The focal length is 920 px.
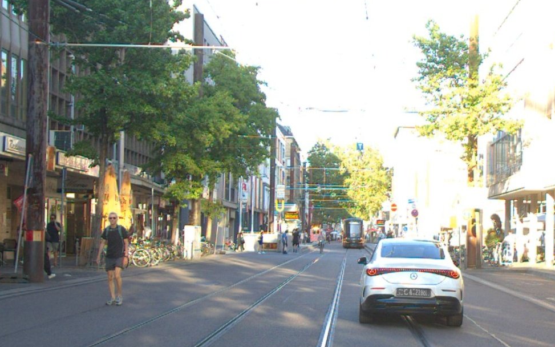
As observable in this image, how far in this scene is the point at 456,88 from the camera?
45.3 metres

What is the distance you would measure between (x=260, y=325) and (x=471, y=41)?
2988 centimetres

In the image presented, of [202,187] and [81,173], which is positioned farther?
[202,187]

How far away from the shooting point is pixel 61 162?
32583 millimetres

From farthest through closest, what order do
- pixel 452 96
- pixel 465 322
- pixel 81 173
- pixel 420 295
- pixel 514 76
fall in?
pixel 514 76 > pixel 452 96 > pixel 81 173 > pixel 465 322 > pixel 420 295

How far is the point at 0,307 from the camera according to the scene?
1723 cm

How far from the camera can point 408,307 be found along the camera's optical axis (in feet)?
48.6

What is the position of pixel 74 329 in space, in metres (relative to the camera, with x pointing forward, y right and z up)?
(14.53, -3.12, -2.30)

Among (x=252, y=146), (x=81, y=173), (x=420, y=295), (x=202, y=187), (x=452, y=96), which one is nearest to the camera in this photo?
(x=420, y=295)

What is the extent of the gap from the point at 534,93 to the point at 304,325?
3492cm

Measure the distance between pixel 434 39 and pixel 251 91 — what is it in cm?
1454

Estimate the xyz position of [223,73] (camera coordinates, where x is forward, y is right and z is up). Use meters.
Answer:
(56.91, -3.21, 5.75)

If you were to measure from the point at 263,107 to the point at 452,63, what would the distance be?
17197 millimetres

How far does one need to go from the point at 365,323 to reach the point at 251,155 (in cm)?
4089

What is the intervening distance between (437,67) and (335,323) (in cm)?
3196

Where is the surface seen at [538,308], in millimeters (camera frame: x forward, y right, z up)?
(20722, 6022, -2967)

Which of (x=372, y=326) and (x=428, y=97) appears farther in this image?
(x=428, y=97)

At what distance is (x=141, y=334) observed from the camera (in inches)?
554

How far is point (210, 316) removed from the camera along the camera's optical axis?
17190 mm

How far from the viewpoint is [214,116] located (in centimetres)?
4440

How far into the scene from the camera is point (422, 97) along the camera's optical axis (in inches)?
1781

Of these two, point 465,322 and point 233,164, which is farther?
point 233,164

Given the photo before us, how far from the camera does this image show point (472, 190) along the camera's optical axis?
44650 mm
